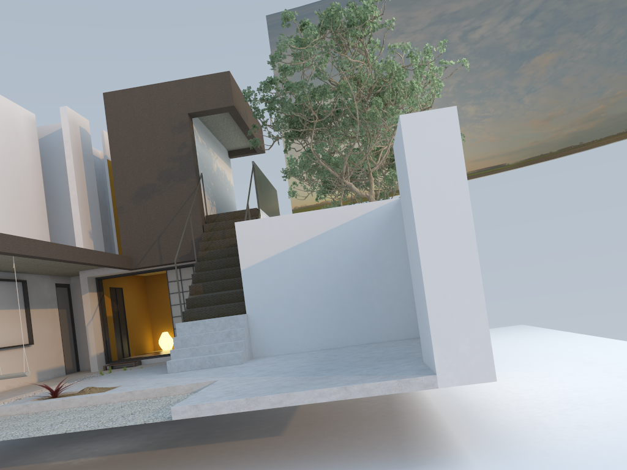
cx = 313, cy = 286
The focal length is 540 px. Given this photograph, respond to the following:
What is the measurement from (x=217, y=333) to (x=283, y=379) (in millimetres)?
3114

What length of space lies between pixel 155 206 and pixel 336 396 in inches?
309

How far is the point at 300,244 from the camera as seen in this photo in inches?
345

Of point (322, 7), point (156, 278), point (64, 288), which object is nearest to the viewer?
point (64, 288)

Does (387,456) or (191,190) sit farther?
(191,190)

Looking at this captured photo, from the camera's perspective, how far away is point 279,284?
345 inches

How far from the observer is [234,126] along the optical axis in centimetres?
1281

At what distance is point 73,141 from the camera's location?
38.9ft

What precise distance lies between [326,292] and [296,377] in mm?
3182

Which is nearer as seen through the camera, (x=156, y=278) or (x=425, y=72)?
(x=425, y=72)

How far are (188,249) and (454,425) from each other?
7.05m

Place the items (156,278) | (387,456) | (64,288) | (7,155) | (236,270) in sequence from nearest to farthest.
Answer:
1. (387,456)
2. (236,270)
3. (7,155)
4. (64,288)
5. (156,278)

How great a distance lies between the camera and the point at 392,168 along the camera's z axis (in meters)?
16.9

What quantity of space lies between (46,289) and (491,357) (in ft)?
32.8

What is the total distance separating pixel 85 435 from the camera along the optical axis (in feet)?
26.7

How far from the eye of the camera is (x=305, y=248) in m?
8.75

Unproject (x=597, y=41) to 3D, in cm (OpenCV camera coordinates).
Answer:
(947, -817, 1804)

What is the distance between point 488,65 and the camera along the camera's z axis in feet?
67.0

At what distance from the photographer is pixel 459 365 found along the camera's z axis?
455cm

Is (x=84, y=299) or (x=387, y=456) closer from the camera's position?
(x=387, y=456)

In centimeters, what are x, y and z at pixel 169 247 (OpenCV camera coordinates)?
(-296, -79, 1115)

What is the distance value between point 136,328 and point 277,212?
4675 millimetres

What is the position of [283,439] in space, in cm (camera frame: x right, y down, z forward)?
(-34, 176, 622)
